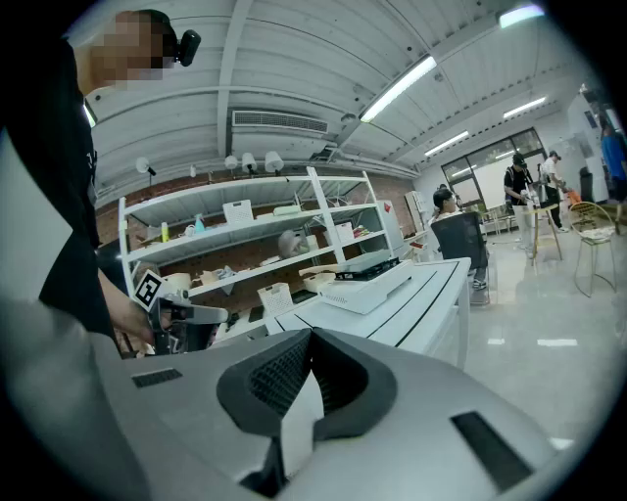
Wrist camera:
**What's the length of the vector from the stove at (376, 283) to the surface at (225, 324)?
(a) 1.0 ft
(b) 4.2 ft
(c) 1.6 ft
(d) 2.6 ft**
b

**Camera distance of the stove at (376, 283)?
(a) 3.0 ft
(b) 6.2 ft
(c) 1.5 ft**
c

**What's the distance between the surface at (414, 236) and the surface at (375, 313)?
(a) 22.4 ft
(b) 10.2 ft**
b

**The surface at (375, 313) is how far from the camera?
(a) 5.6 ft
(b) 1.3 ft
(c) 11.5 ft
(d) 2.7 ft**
b

